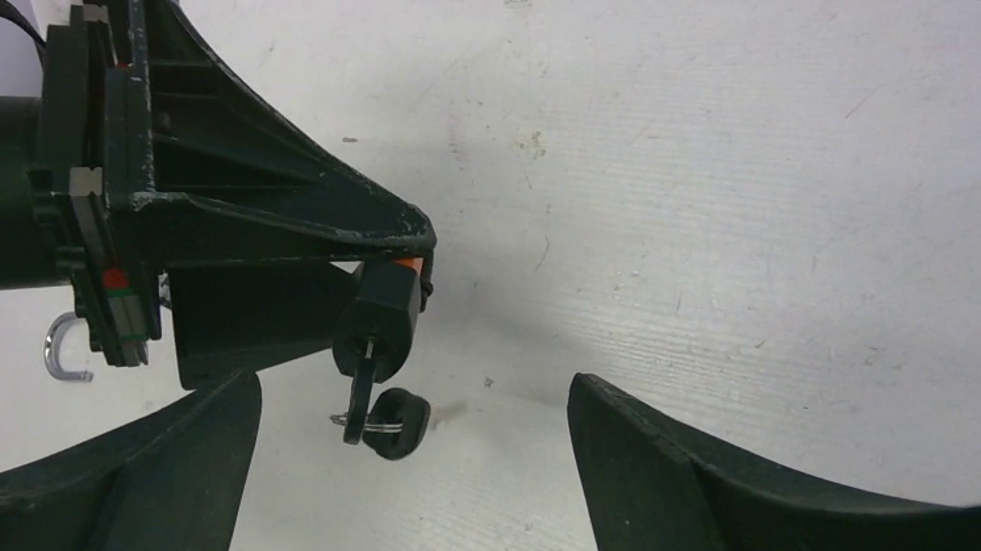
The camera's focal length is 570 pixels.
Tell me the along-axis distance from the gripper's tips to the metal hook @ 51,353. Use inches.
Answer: 7.6 in
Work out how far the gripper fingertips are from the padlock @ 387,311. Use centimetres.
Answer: 2.2 cm
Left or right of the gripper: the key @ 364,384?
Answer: left
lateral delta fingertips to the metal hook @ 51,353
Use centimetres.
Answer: left 30.4 cm
